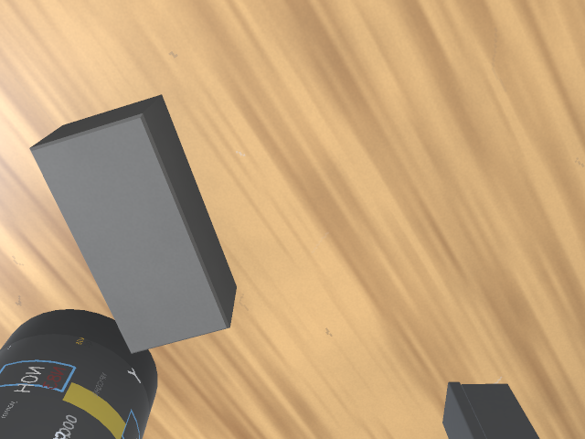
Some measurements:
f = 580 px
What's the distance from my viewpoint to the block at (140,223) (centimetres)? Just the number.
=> 16.0
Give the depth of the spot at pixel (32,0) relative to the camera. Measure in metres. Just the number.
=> 0.161
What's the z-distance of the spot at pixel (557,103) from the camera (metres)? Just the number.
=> 0.173
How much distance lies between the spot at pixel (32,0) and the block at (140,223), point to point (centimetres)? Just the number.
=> 6.9
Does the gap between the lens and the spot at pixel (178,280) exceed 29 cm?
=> No
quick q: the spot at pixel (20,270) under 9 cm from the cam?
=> No
